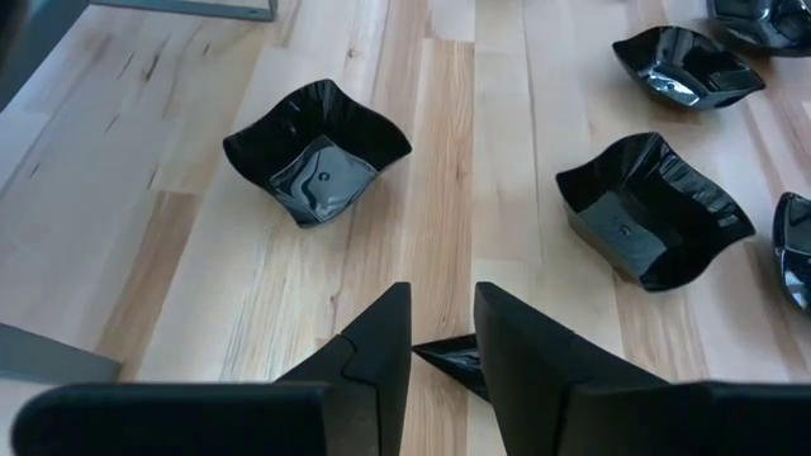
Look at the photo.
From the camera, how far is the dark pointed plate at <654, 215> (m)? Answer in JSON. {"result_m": 0.264}
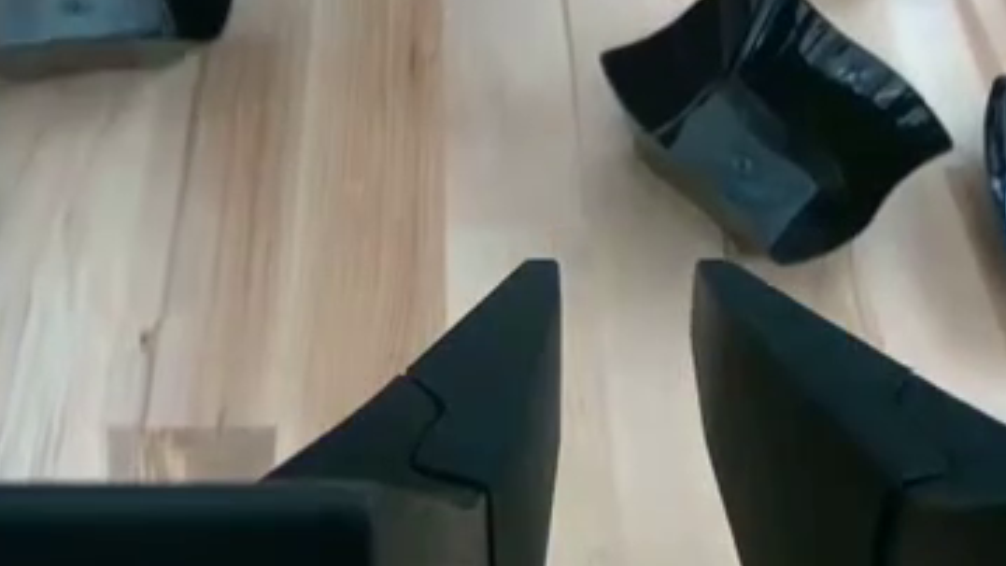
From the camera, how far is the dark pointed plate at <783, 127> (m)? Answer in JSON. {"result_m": 0.308}
